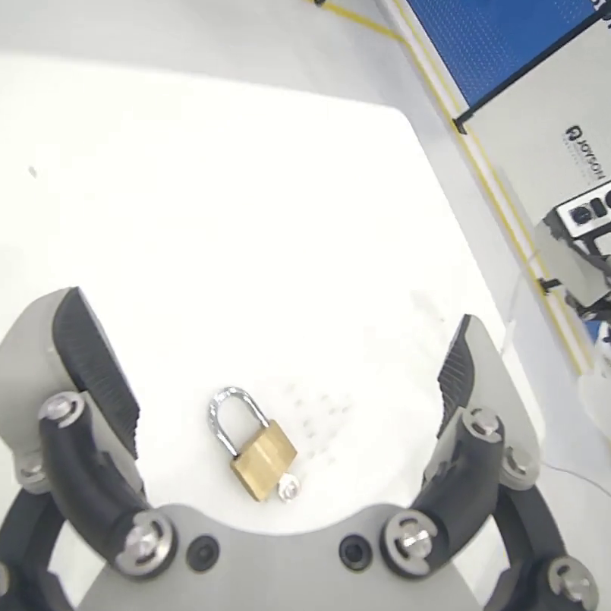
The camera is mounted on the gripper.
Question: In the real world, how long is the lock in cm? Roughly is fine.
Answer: 10

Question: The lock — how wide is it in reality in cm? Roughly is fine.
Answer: 4

